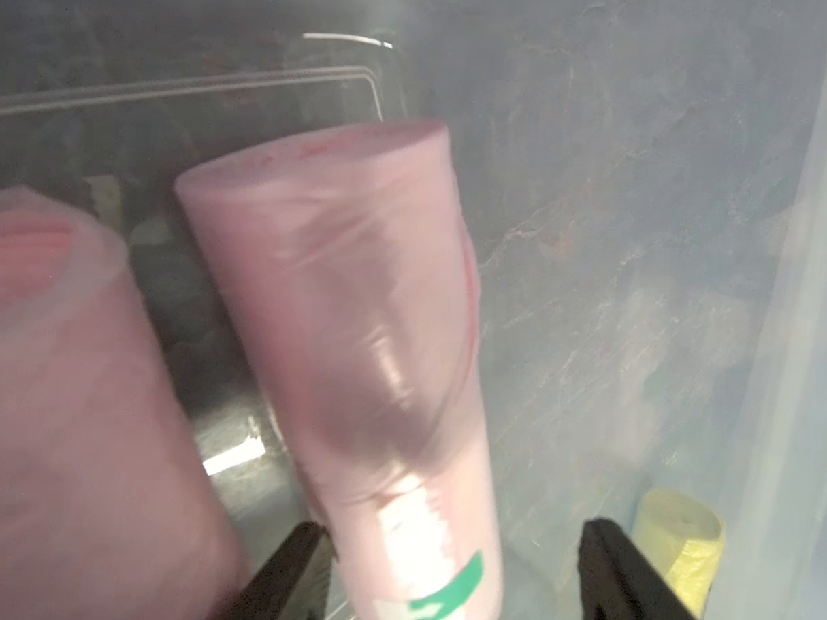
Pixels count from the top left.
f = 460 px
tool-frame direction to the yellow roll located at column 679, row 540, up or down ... down
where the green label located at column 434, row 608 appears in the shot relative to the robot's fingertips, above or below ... below
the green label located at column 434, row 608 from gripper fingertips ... 25 mm
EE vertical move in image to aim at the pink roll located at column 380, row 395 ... up
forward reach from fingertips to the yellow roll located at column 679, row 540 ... 119 mm
